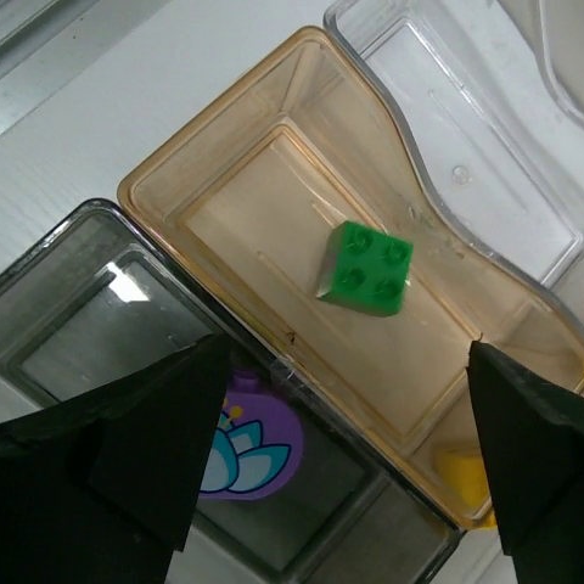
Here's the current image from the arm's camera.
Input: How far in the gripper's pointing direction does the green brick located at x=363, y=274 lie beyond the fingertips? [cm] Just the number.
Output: 4.7
